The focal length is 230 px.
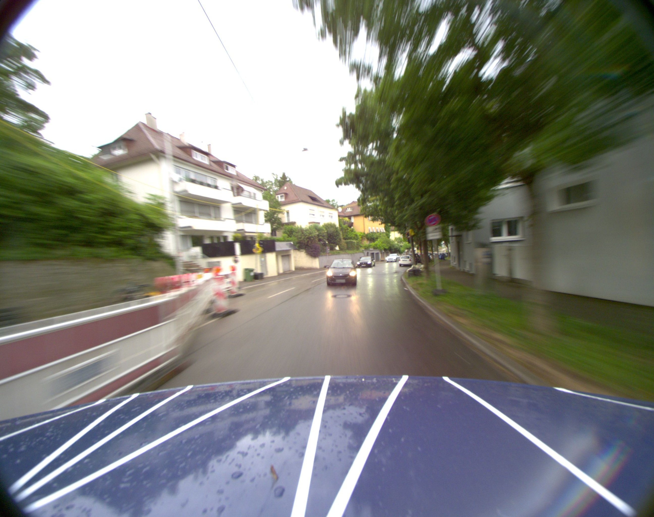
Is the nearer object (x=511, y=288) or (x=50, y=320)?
(x=50, y=320)

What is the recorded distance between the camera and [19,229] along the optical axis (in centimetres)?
727

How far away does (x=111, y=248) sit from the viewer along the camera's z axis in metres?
9.88

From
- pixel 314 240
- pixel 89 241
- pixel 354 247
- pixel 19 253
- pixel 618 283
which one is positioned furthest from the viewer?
pixel 354 247

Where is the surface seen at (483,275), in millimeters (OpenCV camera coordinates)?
(4761, 433, 7067)

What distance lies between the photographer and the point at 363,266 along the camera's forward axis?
3026cm

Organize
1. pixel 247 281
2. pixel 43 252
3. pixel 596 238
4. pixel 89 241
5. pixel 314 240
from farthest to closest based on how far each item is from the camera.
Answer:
pixel 314 240 → pixel 247 281 → pixel 89 241 → pixel 43 252 → pixel 596 238

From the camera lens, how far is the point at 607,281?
5.67 metres

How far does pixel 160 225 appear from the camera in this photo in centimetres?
1140

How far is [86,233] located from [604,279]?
54.2 ft

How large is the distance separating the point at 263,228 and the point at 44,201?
62.7ft

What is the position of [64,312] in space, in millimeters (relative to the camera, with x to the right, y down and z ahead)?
(-8902, 1747, 7753)

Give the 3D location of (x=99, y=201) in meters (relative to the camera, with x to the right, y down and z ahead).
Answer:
(-9.03, -2.33, 9.08)

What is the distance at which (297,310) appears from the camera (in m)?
7.55

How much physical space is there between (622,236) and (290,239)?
29.8 meters

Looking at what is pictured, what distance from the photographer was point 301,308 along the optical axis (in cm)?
771

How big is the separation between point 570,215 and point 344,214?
56201 millimetres

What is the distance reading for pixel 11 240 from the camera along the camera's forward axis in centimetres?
725

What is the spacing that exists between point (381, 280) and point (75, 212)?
15209mm

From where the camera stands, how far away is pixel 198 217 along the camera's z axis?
1842 centimetres

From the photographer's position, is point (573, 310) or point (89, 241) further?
point (89, 241)

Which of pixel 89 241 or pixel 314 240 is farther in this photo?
pixel 314 240

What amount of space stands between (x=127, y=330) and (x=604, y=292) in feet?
31.8
